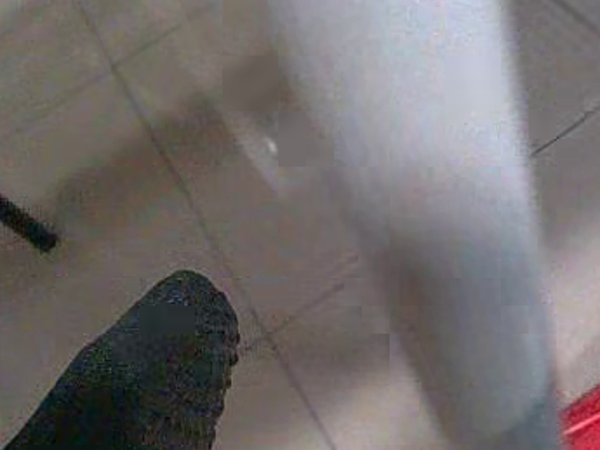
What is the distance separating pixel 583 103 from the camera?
0.813 metres

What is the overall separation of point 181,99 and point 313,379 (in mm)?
462

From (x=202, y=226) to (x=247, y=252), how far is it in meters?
0.076

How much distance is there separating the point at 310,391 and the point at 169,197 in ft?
1.097

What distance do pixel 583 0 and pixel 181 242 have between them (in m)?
0.599

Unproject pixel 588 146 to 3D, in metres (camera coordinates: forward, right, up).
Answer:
(0.786, 0.335, 0.091)

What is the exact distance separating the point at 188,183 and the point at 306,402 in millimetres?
343

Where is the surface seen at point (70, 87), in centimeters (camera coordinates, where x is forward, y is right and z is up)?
(111.3, -34.0, 20.4)

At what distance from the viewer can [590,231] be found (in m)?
0.739

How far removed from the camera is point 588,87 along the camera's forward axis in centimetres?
82.0

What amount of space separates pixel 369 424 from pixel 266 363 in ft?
0.458

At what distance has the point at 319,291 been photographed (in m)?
0.817

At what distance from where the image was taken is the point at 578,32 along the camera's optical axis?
2.813ft

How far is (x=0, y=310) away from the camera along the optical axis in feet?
3.115

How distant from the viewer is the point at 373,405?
0.736 meters

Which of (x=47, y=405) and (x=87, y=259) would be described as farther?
(x=87, y=259)

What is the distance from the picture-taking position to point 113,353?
0.083 metres

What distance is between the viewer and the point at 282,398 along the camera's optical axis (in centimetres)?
77.3

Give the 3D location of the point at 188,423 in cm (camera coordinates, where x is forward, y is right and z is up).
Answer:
(8.4, -1.3, -2.3)
